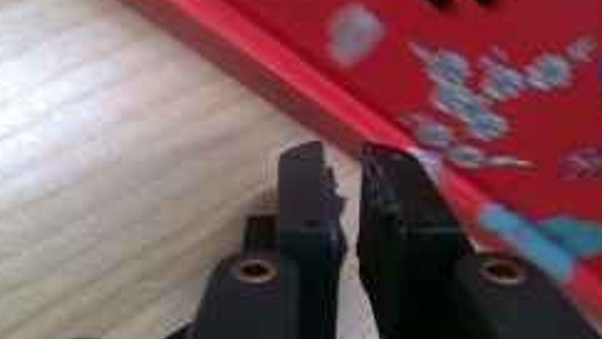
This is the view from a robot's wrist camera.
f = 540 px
point (313, 8) camera distance - 0.11 m.
foreground pick, point (3, 273) vs point (511, 223) - Point (3, 273).
depth to point (92, 305) - 0.09 m.
depth to point (159, 48) - 0.11 m.
point (80, 65) → point (313, 8) length - 0.05 m.
